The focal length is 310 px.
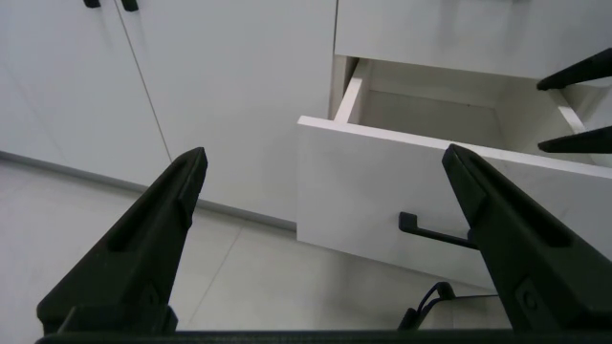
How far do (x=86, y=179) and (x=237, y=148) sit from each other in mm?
612

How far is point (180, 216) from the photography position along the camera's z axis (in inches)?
4.05

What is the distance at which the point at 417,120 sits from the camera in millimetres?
665

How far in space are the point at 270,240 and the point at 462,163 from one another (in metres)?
0.74

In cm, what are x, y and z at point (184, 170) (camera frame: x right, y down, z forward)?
(-4.3, -0.2, 11.0)

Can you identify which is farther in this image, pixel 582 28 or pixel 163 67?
pixel 163 67

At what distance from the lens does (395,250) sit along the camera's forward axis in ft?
1.42

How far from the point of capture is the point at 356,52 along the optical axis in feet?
1.56

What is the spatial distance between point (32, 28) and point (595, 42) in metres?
0.94

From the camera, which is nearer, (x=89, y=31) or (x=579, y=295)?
(x=579, y=295)

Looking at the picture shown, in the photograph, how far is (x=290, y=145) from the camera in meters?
0.62

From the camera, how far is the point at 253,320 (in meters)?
0.70

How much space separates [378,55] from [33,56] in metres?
0.71

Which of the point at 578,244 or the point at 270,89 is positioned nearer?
the point at 578,244

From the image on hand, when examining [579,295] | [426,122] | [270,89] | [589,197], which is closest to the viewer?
[579,295]

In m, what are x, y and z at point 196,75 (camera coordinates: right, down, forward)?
(-0.200, -0.186, 0.577)

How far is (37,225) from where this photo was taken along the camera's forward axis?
856 mm

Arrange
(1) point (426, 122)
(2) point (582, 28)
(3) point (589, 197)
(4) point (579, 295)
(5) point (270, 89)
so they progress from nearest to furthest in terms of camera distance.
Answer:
(4) point (579, 295)
(3) point (589, 197)
(2) point (582, 28)
(5) point (270, 89)
(1) point (426, 122)

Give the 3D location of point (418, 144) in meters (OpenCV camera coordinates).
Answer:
(0.117, -0.032, 0.319)

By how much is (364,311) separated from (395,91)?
1.664 ft

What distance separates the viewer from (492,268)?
9.8cm

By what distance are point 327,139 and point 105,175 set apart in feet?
2.50

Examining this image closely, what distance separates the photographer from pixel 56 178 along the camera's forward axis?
960mm
